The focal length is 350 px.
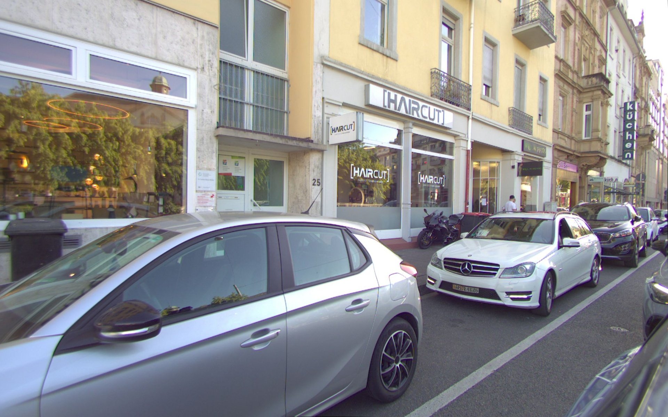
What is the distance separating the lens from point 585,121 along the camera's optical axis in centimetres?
2115

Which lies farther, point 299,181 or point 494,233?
point 299,181

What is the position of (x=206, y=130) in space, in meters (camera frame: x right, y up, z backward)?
(-2.18, 1.26, -6.12)

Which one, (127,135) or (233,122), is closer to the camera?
(233,122)

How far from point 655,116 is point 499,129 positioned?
148ft

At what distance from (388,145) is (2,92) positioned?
891 centimetres

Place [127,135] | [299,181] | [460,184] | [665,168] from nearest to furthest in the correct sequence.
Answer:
[299,181] → [127,135] → [460,184] → [665,168]

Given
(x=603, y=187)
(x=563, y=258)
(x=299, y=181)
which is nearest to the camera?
(x=563, y=258)

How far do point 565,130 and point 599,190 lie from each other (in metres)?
10.5

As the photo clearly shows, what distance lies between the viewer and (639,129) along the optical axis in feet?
111

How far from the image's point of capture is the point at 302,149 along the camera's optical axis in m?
7.93

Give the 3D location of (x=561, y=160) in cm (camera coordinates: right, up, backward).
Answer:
(1267, 232, -1884)

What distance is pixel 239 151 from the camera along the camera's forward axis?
24.6 ft

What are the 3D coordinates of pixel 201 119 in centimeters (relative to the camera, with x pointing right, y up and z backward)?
(-225, 144, -608)

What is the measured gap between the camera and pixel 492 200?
16930 mm

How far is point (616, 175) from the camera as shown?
1010 inches

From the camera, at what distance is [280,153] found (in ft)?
26.9

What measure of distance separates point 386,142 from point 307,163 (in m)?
2.90

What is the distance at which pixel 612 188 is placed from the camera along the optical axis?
2814 centimetres

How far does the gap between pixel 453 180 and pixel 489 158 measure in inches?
166

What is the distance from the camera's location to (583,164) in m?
21.4

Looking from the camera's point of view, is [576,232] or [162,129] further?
[162,129]

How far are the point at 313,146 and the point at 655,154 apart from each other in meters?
54.9
